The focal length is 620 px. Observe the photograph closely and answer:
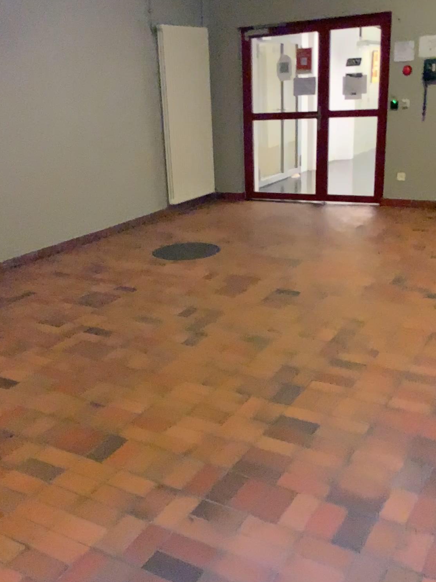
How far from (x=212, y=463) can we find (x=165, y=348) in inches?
49.9

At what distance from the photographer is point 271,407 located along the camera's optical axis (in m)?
3.06

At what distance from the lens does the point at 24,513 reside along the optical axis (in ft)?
7.63

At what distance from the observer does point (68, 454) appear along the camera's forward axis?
2698 millimetres

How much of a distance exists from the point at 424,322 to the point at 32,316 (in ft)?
8.74

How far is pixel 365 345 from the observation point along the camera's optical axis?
371cm

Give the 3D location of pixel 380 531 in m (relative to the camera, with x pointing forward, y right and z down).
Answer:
(2.18, 0.57, 0.84)

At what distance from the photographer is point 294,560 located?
2.05 metres

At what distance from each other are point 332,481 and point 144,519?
75cm

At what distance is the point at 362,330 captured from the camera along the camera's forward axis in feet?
12.9

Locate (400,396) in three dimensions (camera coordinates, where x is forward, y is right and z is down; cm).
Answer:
(311, 90, 52)

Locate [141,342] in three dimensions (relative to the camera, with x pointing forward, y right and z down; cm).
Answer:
(388, -48, 32)

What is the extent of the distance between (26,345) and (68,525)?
1851 millimetres

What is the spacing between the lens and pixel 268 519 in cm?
226

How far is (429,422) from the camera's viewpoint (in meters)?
2.86

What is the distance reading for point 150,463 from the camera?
2.62 metres
